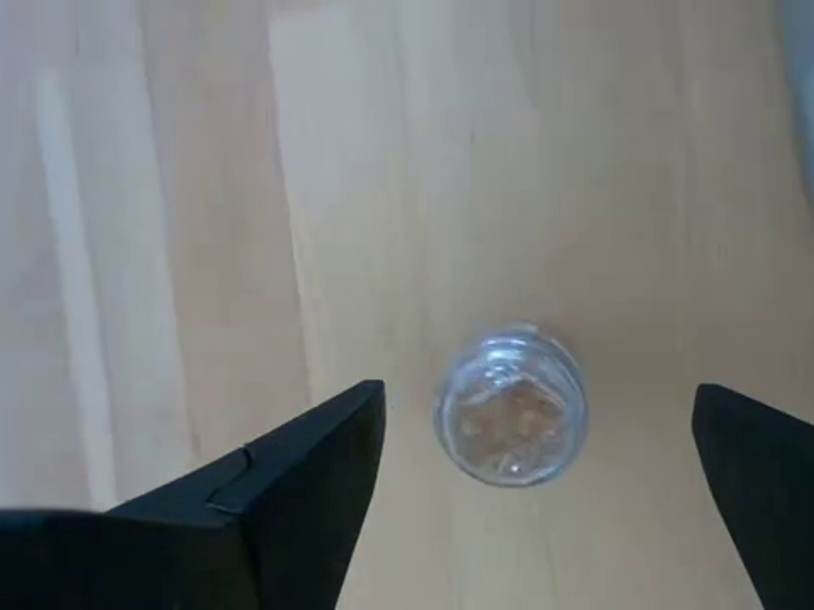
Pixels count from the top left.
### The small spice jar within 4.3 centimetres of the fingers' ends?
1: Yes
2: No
1

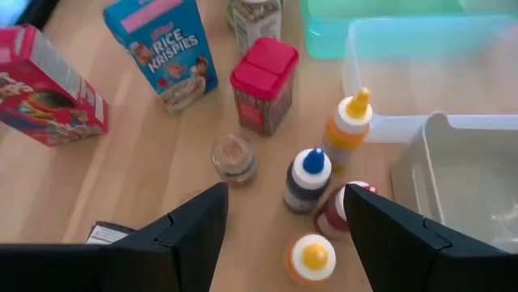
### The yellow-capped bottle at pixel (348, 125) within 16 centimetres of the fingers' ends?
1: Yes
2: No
1

